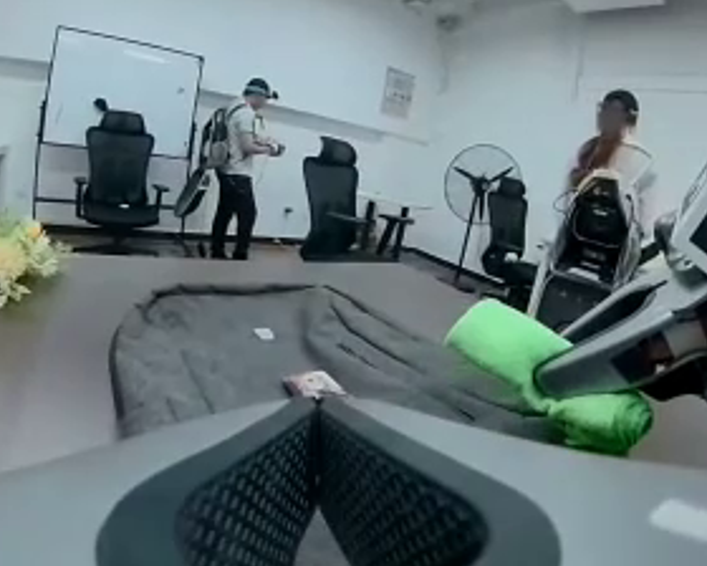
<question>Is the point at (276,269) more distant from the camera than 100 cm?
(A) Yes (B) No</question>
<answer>B</answer>
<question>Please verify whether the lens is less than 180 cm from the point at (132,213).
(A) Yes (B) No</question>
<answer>B</answer>
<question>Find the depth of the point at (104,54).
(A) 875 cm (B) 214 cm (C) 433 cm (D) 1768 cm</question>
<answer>B</answer>
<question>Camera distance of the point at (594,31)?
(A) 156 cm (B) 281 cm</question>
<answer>B</answer>
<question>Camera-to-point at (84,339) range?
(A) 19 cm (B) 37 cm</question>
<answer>B</answer>
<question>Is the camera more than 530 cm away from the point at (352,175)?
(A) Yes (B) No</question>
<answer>B</answer>
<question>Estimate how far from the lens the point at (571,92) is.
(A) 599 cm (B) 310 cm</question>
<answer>B</answer>
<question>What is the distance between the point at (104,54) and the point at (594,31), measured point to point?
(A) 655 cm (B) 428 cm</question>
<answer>B</answer>
